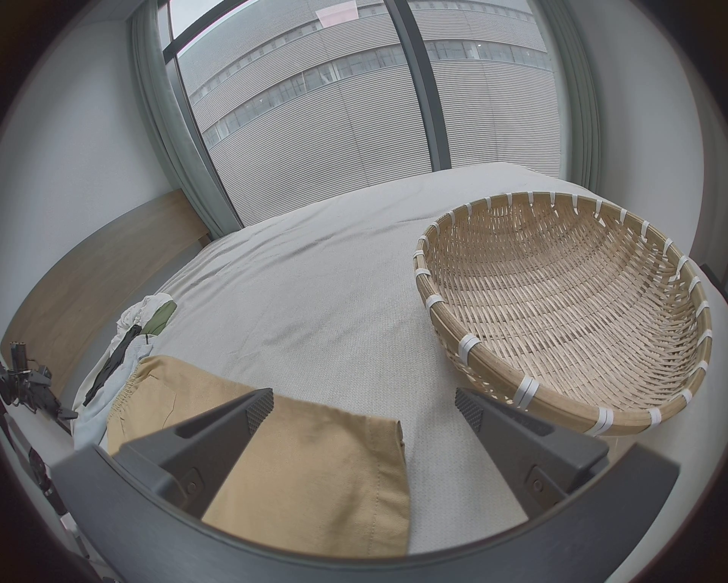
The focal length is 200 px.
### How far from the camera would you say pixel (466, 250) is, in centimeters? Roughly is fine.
~22 cm.

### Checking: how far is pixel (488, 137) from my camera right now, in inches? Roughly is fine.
~30 in.

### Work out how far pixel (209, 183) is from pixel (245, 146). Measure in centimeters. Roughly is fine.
~32 cm.

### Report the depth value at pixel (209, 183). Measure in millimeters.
~930 mm.

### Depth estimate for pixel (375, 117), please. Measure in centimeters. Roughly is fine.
~85 cm.

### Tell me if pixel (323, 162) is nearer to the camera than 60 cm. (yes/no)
No.

